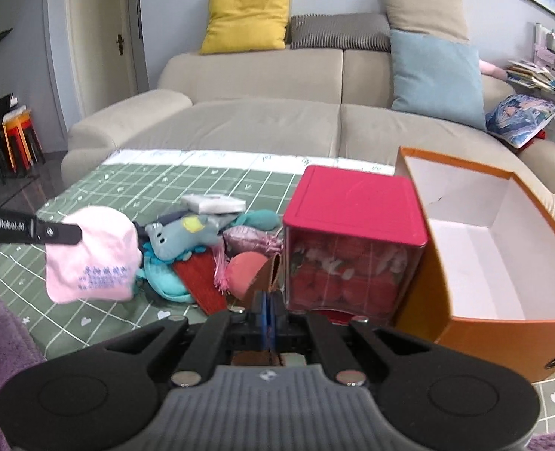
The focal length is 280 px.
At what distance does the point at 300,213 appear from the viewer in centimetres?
22.7

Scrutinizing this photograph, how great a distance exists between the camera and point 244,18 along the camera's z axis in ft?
3.609

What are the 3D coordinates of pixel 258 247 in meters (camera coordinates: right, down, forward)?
(-0.021, 0.025, 0.321)

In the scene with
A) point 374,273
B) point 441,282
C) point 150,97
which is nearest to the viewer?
point 441,282

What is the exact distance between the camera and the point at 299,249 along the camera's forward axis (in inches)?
9.37

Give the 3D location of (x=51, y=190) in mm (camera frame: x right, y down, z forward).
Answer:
(-1667, -273, 1564)

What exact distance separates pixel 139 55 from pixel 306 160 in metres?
2.859

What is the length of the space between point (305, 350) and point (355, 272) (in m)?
0.162

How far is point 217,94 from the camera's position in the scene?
124.2 centimetres

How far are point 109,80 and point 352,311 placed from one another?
305.4cm

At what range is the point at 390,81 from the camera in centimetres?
103.5

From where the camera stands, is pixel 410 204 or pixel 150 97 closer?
pixel 410 204

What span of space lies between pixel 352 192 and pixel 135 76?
3.212 meters

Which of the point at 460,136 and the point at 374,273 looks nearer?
the point at 374,273

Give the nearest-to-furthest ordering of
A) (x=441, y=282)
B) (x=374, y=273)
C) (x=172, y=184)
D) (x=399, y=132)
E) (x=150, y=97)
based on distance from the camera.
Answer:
(x=441, y=282)
(x=374, y=273)
(x=172, y=184)
(x=399, y=132)
(x=150, y=97)

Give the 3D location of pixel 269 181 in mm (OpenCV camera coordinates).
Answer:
(-14, -83, 523)

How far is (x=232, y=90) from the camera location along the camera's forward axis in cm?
122.2

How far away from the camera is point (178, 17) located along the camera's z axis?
4.040ft

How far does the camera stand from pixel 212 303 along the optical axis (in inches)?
10.64

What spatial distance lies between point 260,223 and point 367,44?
114.0 centimetres

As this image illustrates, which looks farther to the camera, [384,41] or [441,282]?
[384,41]

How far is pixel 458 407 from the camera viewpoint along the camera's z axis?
0.039 metres

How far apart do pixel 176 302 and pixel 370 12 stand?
1493 millimetres
